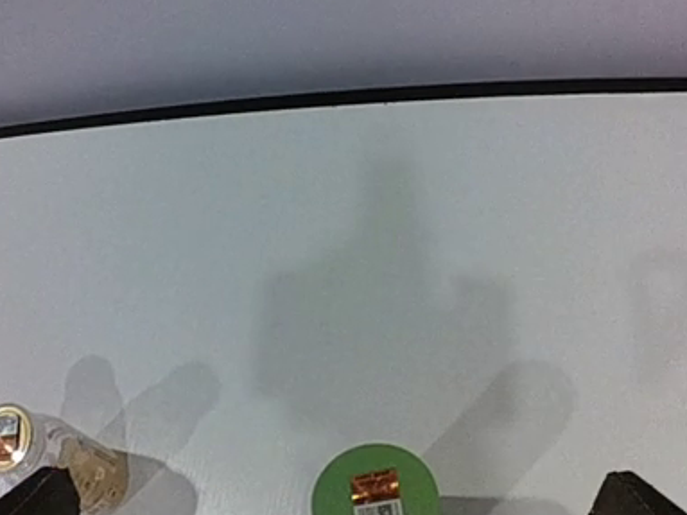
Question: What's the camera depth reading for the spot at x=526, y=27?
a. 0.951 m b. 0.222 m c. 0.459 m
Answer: c

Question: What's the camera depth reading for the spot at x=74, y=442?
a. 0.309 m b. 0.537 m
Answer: a

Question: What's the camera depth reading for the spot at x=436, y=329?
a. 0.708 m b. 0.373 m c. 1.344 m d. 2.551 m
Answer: b

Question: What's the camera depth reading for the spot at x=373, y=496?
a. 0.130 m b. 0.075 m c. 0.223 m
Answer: c

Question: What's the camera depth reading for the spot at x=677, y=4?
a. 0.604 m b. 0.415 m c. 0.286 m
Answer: b

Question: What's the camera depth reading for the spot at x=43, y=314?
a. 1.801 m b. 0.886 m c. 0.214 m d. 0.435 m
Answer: d

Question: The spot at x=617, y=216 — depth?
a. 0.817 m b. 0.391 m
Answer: b

